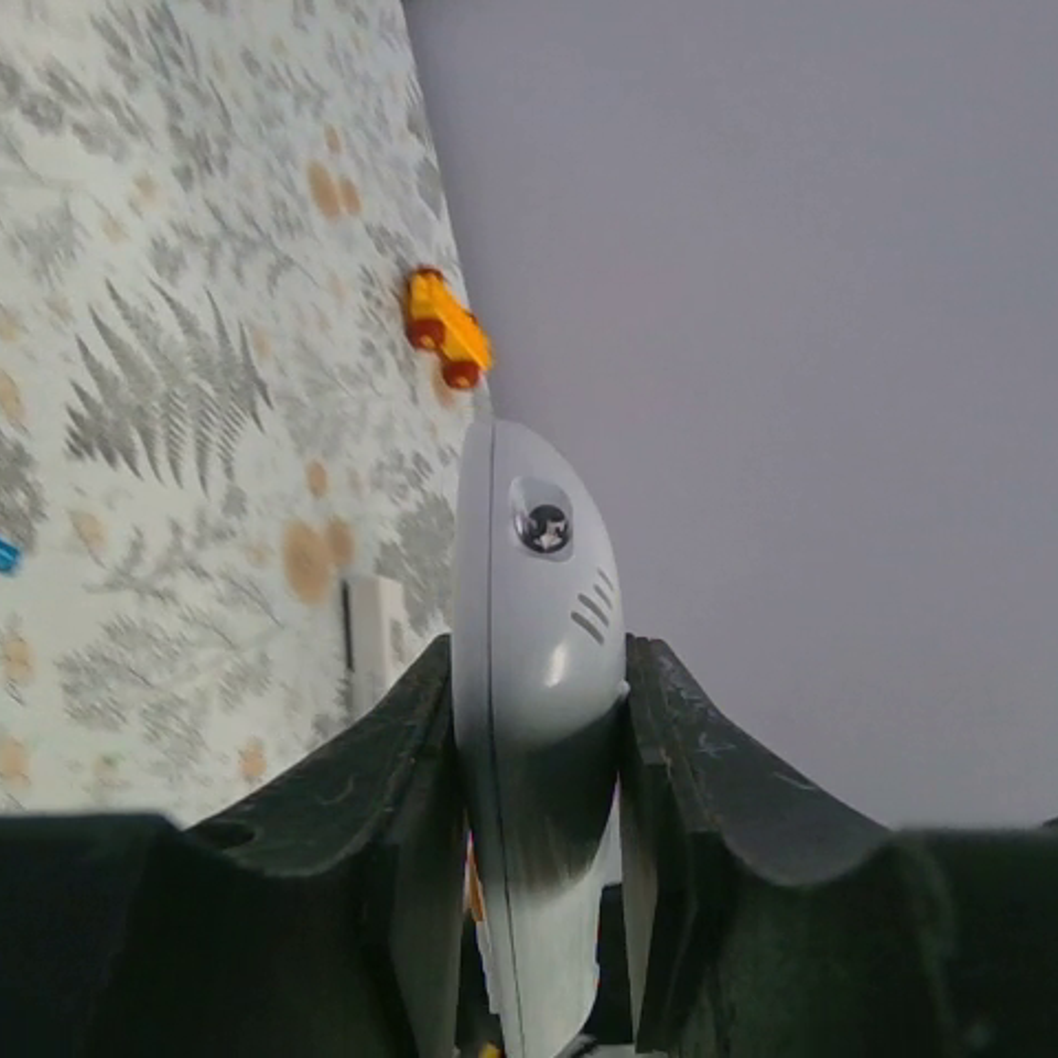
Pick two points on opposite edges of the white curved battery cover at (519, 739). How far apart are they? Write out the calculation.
Real size: about 1.9 cm
Endpoints: (457, 739), (613, 739)
Apparent size = 613 - 457 = 156 px
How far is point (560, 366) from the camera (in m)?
0.870
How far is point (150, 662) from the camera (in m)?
0.386
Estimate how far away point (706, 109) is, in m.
0.815
